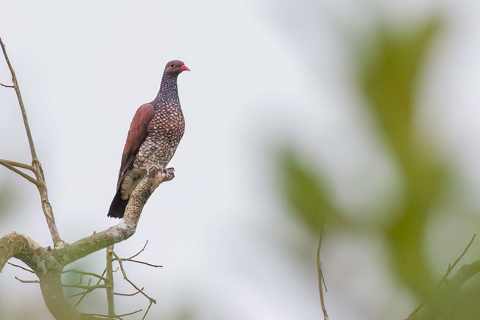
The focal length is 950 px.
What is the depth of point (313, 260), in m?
1.587
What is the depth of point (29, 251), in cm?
226.8
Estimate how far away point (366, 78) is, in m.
1.538
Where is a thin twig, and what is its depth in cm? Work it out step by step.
Pixel: (443, 277)
Endpoints: (407, 319), (476, 233)
Apparent size = sqrt((476 - 407)**2 + (319 - 233)**2) = 110 px
Actual size ~ 18.0 cm
Depth = focal length * actual size / apparent size = 950 * 18.0 / 110 = 155.5 cm
